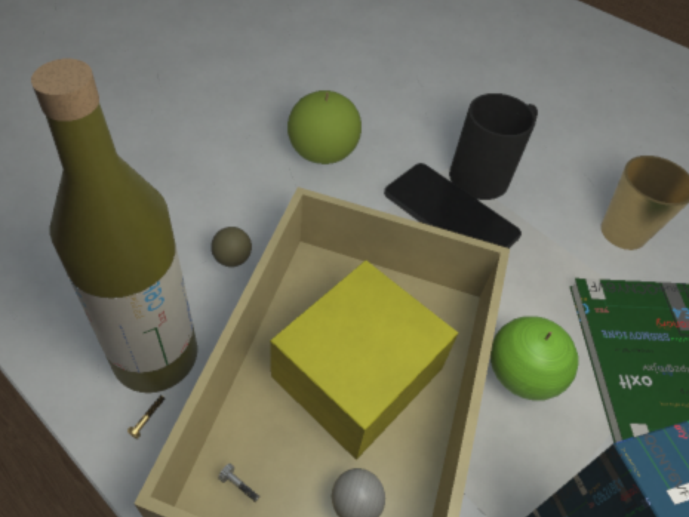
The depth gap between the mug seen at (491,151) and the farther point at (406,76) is 18 cm.
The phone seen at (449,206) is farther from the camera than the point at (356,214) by 10 cm.
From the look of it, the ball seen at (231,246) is 57 cm from the camera.
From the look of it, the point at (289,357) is 47 cm from the camera.
